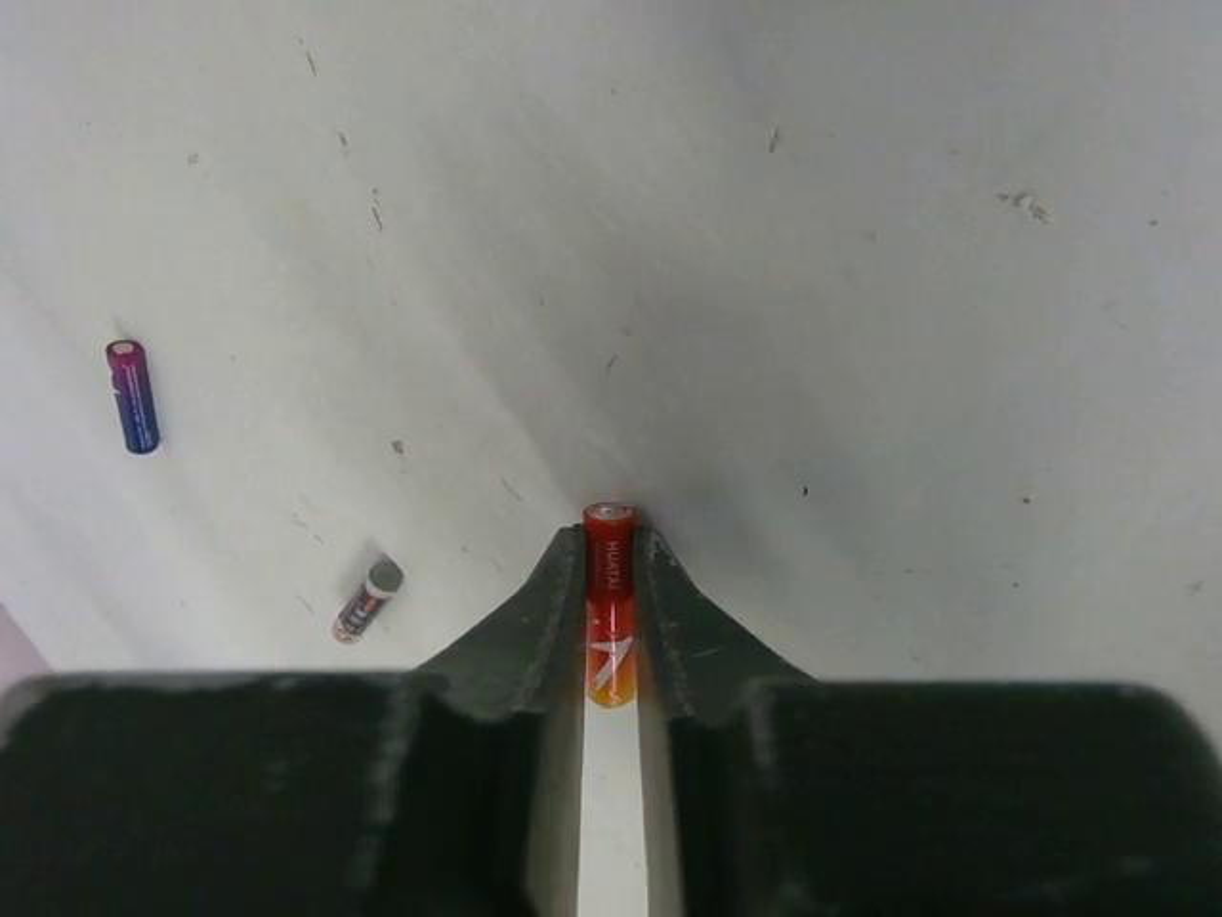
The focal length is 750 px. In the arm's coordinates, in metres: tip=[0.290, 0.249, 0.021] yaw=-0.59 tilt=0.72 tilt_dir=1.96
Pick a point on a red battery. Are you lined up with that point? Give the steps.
Red battery: pixel (608, 524)
Spot straight below the gripper: (613, 547)
Offset right in the picture ~ 0.002 m
Offset up in the picture ~ 0.009 m
Picture right, in the arm's axes = (cos(yaw), sin(yaw)) = (cos(-0.59), sin(-0.59)) = (0.831, -0.556)
Picture up, in the arm's axes = (-sin(yaw), cos(yaw)) = (0.556, 0.831)
Move = offset right * picture right + offset up * picture up = 0.002 * (0.831, -0.556) + 0.009 * (0.556, 0.831) = (0.007, 0.006) m
New position = tip + move = (0.290, 0.249) + (0.007, 0.006) = (0.297, 0.255) m
Distance to move = sqrt(0.007**2 + 0.006**2) = 0.009 m
Lined up (within 0.02 m)? 0.009 < 0.02, so yes
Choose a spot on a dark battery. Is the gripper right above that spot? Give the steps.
Dark battery: pixel (384, 577)
Spot straight below the gripper: (613, 547)
Offset right in the picture ~ -0.076 m
Offset up in the picture ~ -0.040 m
Picture right, in the arm's axes = (cos(yaw), sin(yaw)) = (cos(-0.59), sin(-0.59)) = (0.831, -0.556)
Picture up, in the arm's axes = (-sin(yaw), cos(yaw)) = (0.556, 0.831)
Move = offset right * picture right + offset up * picture up = -0.076 * (0.831, -0.556) + (-0.040) * (0.556, 0.831) = (-0.085, 0.009) m
New position = tip + move = (0.290, 0.249) + (-0.085, 0.009) = (0.205, 0.258) m
Distance to move = sqrt((-0.085)**2 + 0.009**2) = 0.085 m
Lined up (within 0.02 m)? 0.085 >= 0.02, so no
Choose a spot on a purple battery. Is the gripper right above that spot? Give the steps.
Purple battery: pixel (125, 354)
Spot straight below the gripper: (613, 547)
Offset right in the picture ~ -0.187 m
Offset up in the picture ~ 0.003 m
Picture right, in the arm's axes = (cos(yaw), sin(yaw)) = (cos(-0.59), sin(-0.59)) = (0.831, -0.556)
Picture up, in the arm's axes = (-sin(yaw), cos(yaw)) = (0.556, 0.831)
Move = offset right * picture right + offset up * picture up = -0.187 * (0.831, -0.556) + 0.003 * (0.556, 0.831) = (-0.154, 0.106) m
New position = tip + move = (0.290, 0.249) + (-0.154, 0.106) = (0.136, 0.355) m
Distance to move = sqrt((-0.154)**2 + 0.106**2) = 0.187 m
Lined up (within 0.02 m)? 0.187 >= 0.02, so no
